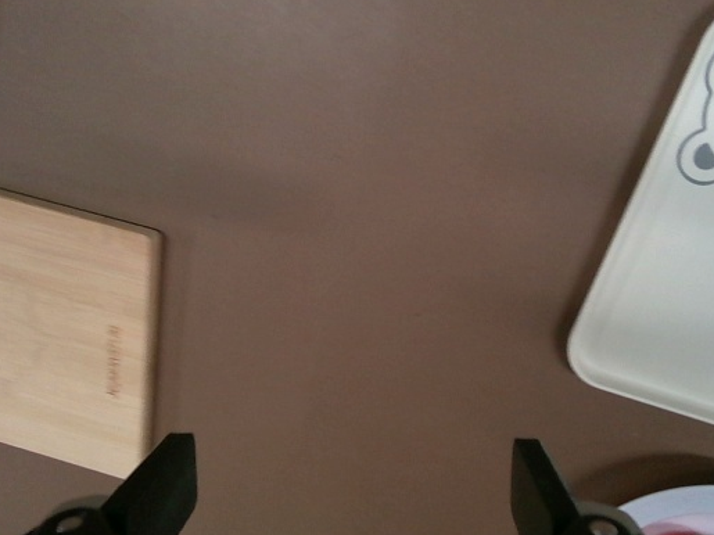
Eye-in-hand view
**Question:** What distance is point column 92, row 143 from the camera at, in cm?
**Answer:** That's 41.0 centimeters.

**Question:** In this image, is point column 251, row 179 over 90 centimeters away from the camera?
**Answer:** No.

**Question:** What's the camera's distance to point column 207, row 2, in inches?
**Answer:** Depth: 14.2 inches.

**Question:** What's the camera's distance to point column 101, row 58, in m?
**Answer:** 0.387 meters or so.

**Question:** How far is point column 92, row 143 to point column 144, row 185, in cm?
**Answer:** Roughly 4.9 centimeters in a straight line.

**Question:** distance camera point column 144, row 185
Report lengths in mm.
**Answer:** Close to 412 millimeters.

